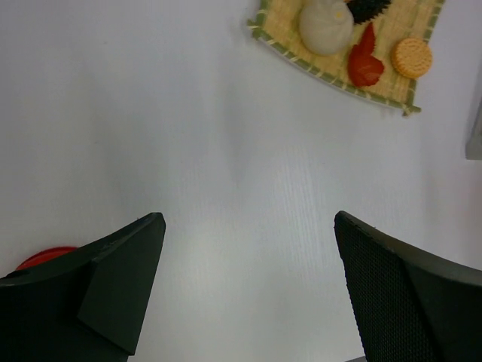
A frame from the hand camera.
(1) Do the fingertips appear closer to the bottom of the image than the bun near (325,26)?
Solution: Yep.
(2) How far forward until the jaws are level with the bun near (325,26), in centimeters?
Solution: I'd say 23.4 centimeters.
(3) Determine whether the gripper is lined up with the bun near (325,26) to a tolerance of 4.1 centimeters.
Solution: nope
